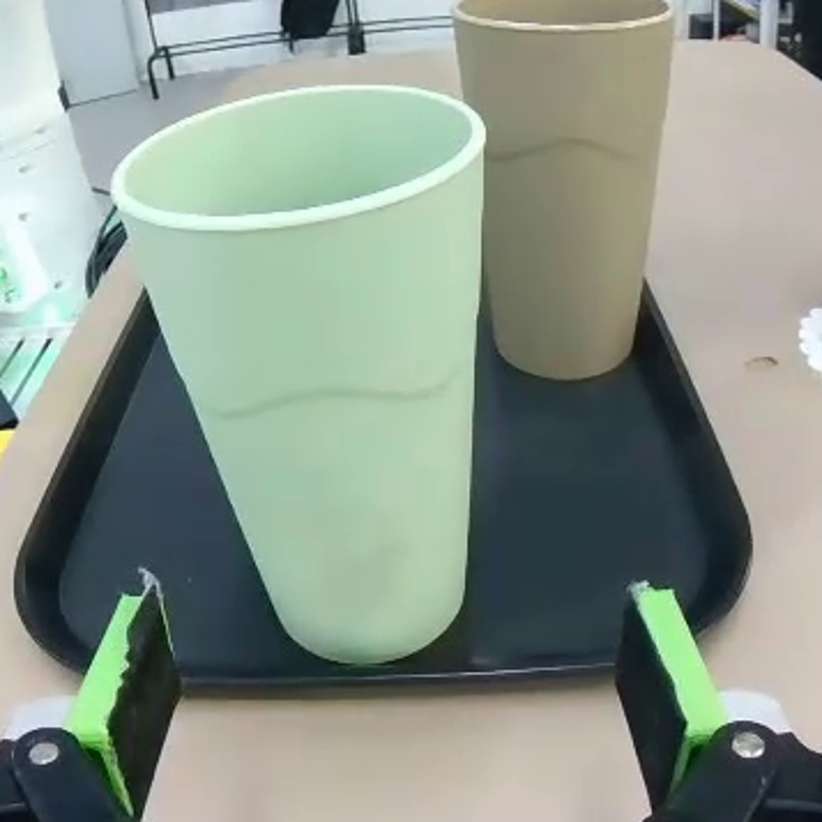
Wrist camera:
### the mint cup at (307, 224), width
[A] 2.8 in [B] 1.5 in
A

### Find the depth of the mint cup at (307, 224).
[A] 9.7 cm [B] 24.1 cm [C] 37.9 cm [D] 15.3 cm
D

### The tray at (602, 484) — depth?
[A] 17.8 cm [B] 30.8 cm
B

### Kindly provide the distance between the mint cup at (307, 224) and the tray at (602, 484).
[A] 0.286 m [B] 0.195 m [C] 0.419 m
B

